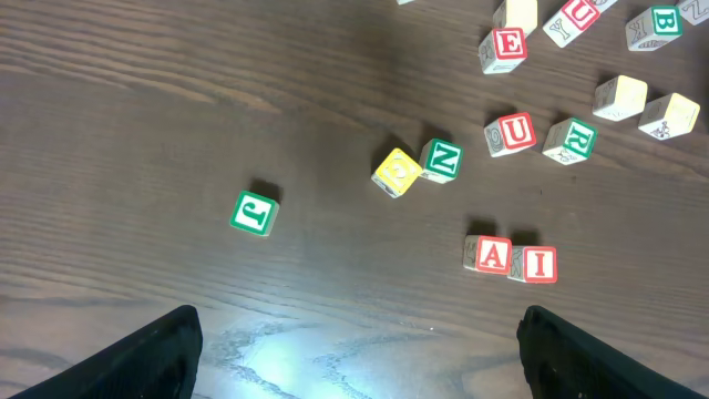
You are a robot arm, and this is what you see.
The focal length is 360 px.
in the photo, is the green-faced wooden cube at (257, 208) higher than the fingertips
Yes.
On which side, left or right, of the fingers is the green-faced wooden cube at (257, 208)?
Easy: left.
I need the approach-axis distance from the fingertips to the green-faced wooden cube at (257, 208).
7.3 inches forward.
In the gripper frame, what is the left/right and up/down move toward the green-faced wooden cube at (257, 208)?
Go 3.2 inches left and 2.4 inches down.
